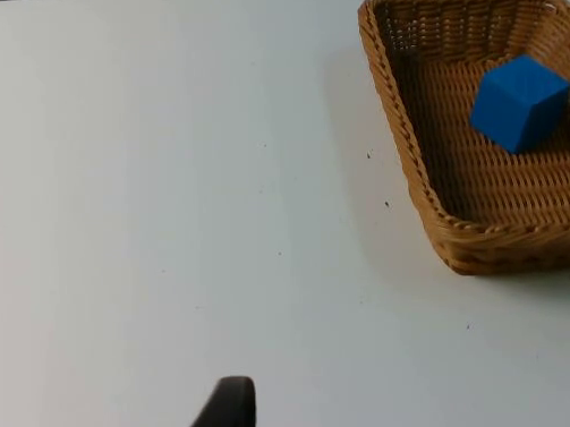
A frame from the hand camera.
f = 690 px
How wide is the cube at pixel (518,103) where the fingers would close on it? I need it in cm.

Maybe 7.5 centimetres.

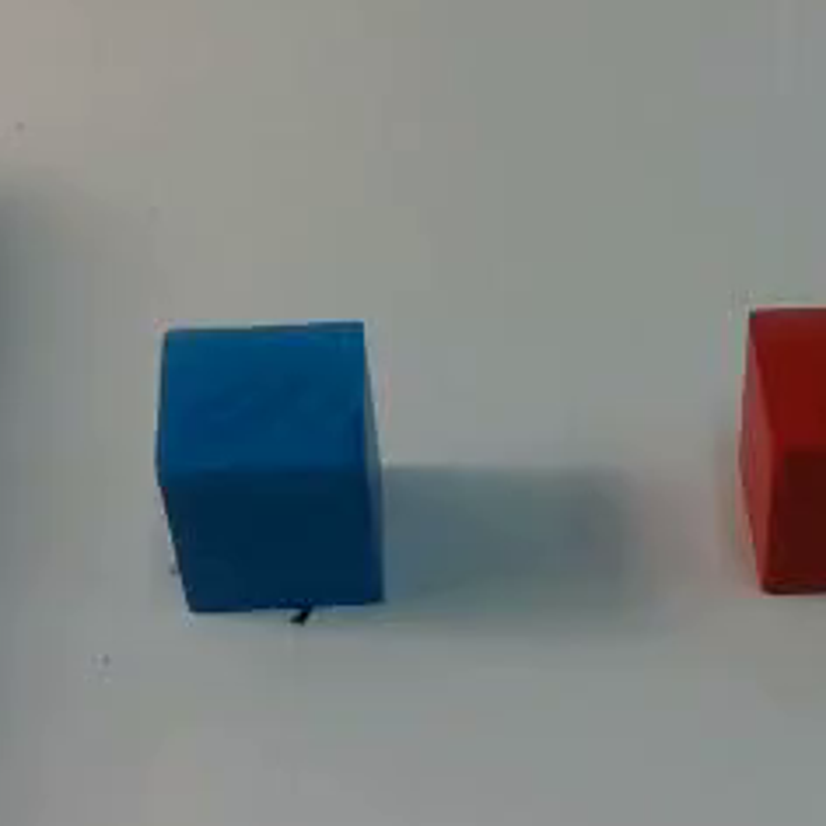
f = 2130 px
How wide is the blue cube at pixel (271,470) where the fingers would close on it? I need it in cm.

Maybe 4.7 centimetres.

